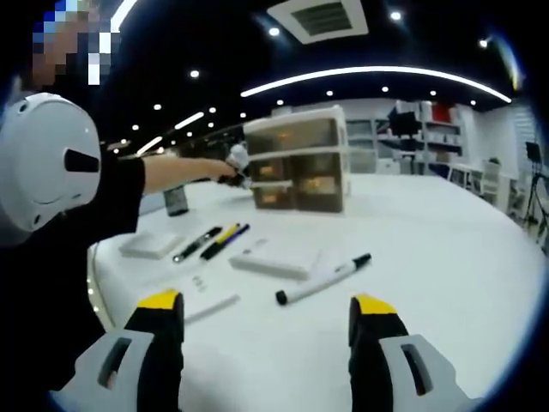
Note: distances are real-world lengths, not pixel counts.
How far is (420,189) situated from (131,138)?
264.90 inches

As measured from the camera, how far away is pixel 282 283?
7.62 inches

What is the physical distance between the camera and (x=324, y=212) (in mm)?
384

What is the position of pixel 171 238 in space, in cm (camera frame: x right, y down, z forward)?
(-20.0, 5.3, 32.9)

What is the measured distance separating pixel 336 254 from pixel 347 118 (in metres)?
5.344

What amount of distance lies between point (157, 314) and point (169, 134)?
20.593ft

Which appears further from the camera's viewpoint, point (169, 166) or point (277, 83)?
point (277, 83)

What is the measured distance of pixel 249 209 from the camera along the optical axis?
1.678 ft

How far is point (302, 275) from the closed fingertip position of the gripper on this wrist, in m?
0.073

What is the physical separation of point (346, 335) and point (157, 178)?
1.378 ft

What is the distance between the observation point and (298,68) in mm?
2937

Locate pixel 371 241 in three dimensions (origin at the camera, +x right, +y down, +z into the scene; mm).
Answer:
(156, 46, 247)

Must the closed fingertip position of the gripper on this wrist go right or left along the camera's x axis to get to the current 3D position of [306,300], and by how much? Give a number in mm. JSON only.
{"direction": "right", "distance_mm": 25}

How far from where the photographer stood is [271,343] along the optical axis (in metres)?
0.119

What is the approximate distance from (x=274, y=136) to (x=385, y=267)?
337 millimetres

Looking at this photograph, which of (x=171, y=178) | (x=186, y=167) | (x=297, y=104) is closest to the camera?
(x=171, y=178)

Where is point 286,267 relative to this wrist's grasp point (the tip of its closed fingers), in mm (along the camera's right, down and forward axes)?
(8, 9, 77)

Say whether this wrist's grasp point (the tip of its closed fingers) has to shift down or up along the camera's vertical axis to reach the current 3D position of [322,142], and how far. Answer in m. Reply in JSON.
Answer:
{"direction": "up", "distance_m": 0.194}

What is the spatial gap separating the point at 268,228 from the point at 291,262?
152 millimetres

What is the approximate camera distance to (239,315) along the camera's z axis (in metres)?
0.153

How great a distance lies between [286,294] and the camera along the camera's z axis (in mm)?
165

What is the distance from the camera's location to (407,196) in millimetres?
438

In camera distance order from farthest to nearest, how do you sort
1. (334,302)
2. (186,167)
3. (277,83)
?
(277,83), (186,167), (334,302)

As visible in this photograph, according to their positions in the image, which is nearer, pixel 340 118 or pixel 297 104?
pixel 340 118

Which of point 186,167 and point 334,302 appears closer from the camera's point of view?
point 334,302

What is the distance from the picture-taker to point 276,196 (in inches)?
16.96

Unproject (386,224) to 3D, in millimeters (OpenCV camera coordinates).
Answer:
(221, 24, 293)
